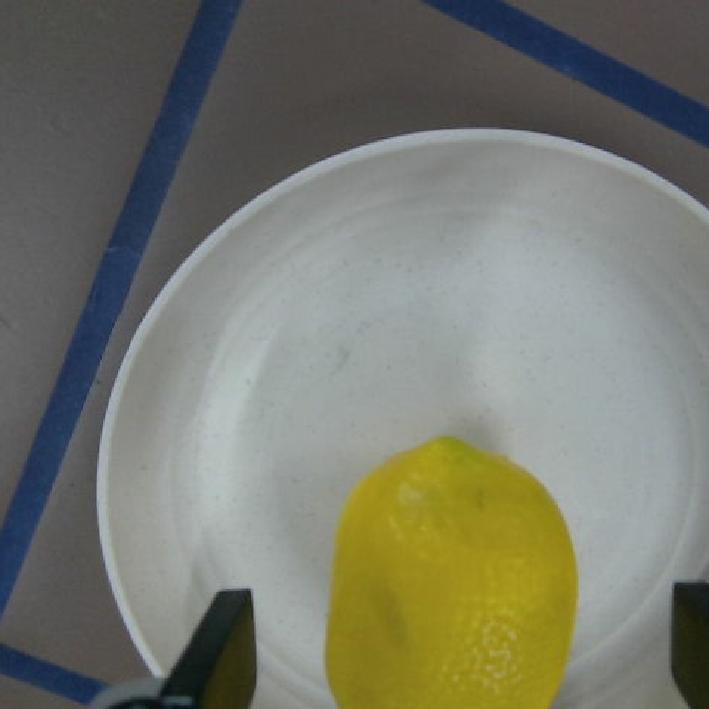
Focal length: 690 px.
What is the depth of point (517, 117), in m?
0.194
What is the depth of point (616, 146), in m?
0.197
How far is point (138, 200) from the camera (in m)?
0.194
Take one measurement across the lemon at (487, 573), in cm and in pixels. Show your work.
Real span ≈ 5.9 cm
Endpoints: (333, 573), (576, 573)
Span in the image = 576 - 333 = 243 px
